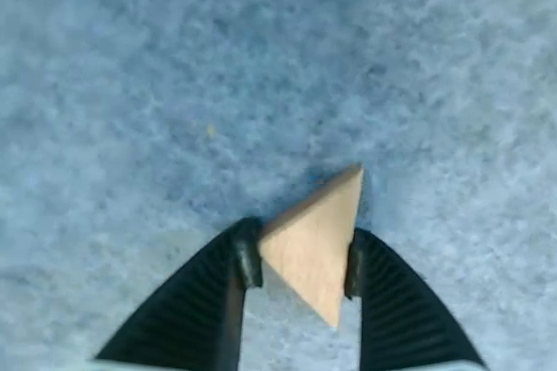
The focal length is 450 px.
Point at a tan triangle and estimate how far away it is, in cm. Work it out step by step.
Pixel: (303, 244)
Edges: (264, 232), (347, 246)
Size in the image = √((347 − 264)² + (246 − 232)²) = 84 px
Actual size ≈ 2.1 cm
Depth = focal length × actual size ÷ size in the image = 450 × 2.1 ÷ 84 = 11.2 cm
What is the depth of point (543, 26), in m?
0.096
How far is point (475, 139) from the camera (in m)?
0.107
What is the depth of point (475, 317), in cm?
13.0
